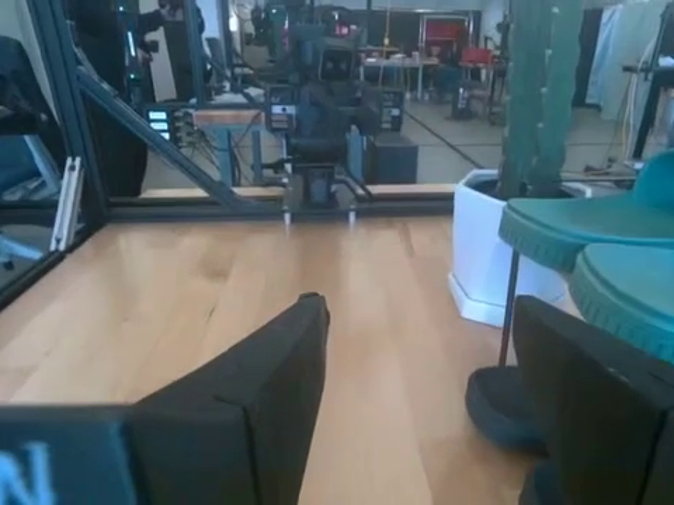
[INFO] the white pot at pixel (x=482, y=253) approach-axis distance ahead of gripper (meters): 0.338
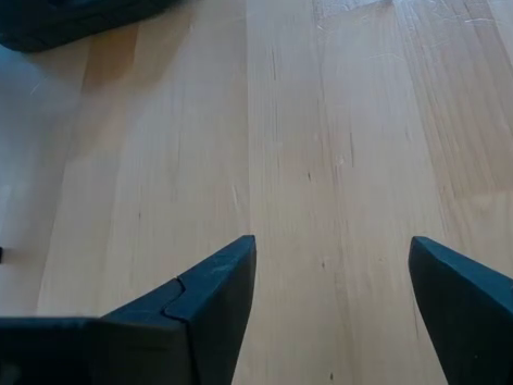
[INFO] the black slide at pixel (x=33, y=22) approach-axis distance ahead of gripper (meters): 0.220
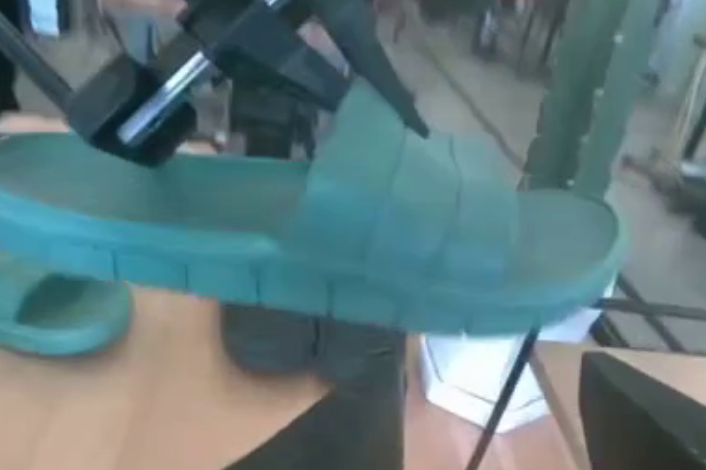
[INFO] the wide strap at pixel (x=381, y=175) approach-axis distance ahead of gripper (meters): 0.108
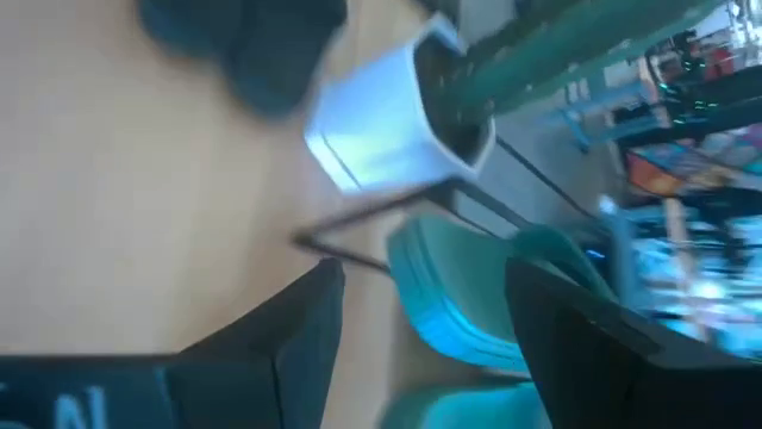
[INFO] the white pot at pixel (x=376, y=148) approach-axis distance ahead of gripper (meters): 0.248
